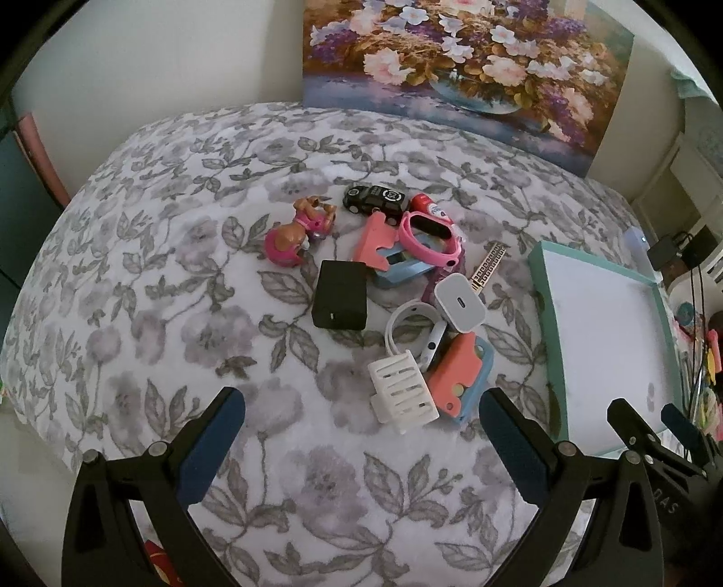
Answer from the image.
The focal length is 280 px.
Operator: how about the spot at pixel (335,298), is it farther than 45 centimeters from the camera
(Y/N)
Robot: N
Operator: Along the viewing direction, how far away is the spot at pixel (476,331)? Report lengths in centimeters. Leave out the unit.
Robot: 23.4
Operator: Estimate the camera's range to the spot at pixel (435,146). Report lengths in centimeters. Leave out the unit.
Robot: 35.8
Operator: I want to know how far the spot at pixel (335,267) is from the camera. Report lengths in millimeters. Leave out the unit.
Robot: 225
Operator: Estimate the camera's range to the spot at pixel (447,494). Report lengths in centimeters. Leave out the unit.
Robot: 17.3
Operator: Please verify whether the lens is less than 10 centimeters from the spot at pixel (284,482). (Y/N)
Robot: N
